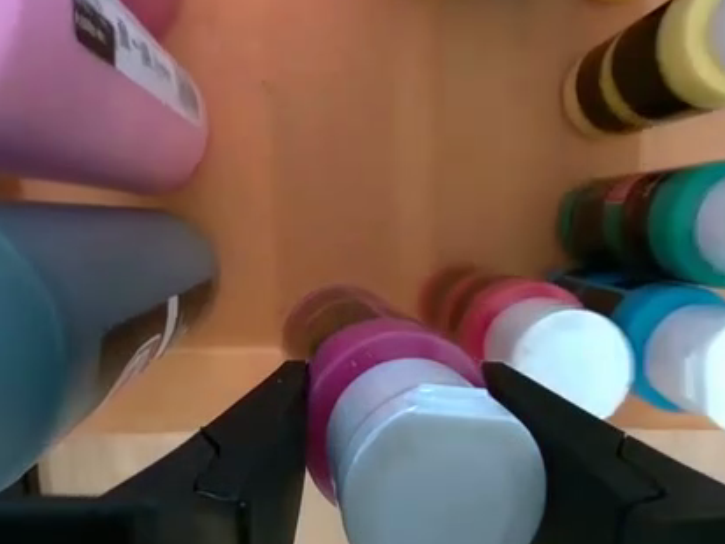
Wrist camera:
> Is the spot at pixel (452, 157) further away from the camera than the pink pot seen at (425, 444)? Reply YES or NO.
YES.
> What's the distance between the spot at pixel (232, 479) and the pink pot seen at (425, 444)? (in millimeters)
25 mm.
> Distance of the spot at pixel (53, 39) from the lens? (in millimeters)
86 mm.
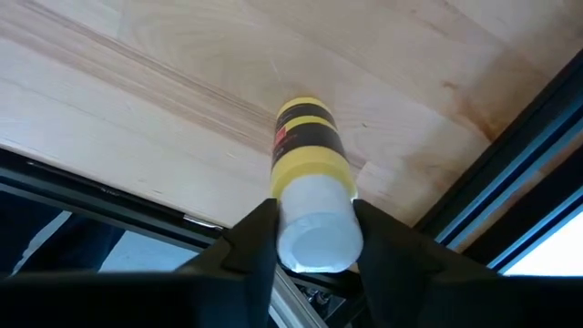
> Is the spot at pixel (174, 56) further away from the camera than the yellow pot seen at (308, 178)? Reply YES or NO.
YES.
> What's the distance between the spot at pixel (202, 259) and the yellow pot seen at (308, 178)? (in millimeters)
47 mm.
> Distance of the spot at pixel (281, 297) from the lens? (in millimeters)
205 mm.
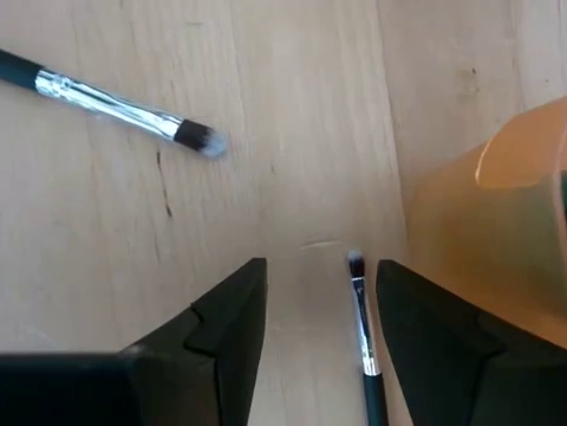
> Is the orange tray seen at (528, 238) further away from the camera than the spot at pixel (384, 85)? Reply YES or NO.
NO.
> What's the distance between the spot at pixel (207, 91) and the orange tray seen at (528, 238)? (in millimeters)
80 mm.
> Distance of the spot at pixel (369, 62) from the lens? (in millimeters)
104 mm.
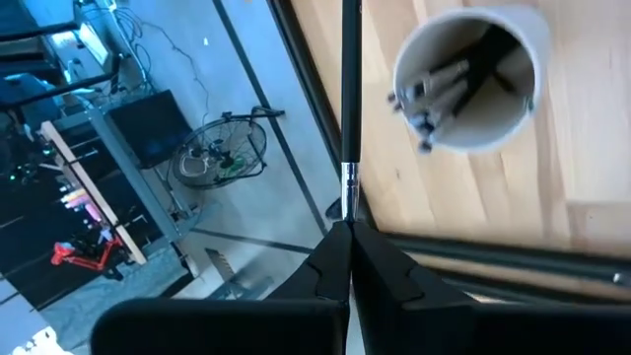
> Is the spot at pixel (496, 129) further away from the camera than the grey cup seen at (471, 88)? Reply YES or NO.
NO.
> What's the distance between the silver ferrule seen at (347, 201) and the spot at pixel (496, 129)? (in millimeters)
145 mm.
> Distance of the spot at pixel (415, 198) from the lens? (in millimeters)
417 mm.
